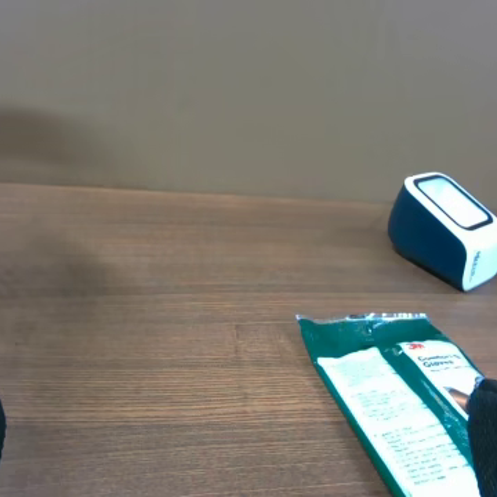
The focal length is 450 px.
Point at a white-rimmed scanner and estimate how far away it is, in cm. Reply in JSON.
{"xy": [446, 232], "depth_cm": 46.5}
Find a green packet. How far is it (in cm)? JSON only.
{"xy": [399, 377], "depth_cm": 32.9}
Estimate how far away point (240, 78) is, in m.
0.56
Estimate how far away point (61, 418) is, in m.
0.28
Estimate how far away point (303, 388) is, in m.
0.33
